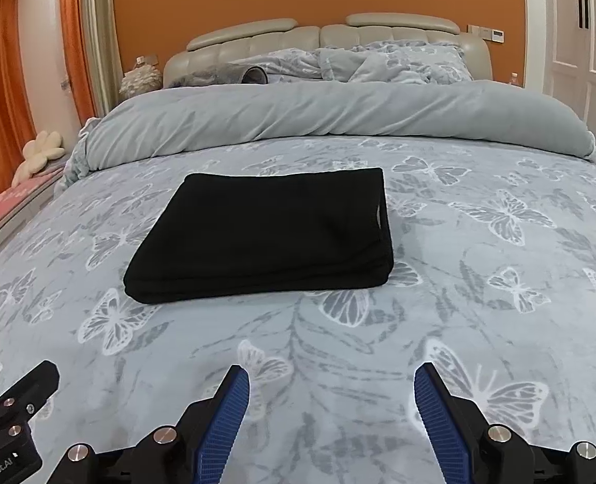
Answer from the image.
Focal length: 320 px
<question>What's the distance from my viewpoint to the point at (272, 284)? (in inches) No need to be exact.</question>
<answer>About 12 in</answer>
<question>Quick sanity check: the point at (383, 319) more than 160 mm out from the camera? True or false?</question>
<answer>True</answer>
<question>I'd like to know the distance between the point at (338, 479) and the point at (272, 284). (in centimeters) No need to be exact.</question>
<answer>About 19 cm</answer>
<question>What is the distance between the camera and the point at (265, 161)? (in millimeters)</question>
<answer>About 692 mm</answer>
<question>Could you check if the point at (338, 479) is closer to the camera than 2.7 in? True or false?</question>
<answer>False</answer>
